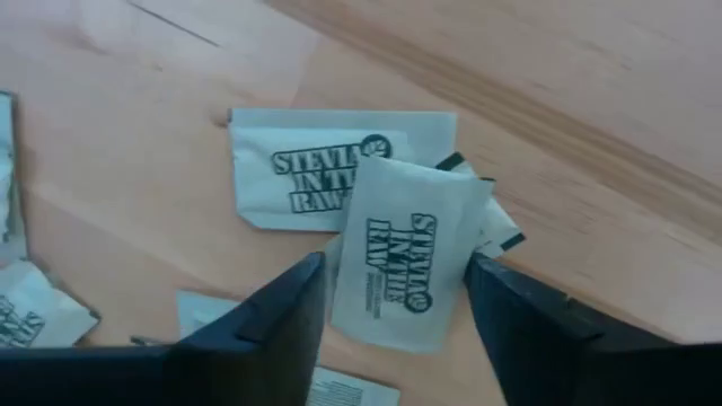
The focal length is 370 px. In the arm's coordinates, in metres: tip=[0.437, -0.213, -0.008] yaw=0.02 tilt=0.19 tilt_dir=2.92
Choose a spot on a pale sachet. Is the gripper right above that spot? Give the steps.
Pale sachet: pixel (414, 223)
Spot straight below the gripper: (403, 266)
Offset right in the image ≈ 0.003 m
Offset up in the image ≈ 0.016 m
Image right, in the arm's axes = (cos(yaw), sin(yaw)) = (cos(0.02), sin(0.02)) = (1.000, 0.020)
Image up, in the arm's axes = (-sin(yaw), cos(yaw)) = (-0.020, 1.000)
Move = offset right × image right + offset up × image up = 0.003 × (1.000, 0.020) + 0.016 × (-0.020, 1.000) = (0.003, 0.016) m
Target = tip + move = (0.437, -0.213) + (0.003, 0.016) = (0.440, -0.197) m
Distance to move = √(0.003² + 0.016²) = 0.016 m
Lined up (within 0.02 m)? 0.016 < 0.02, so yes
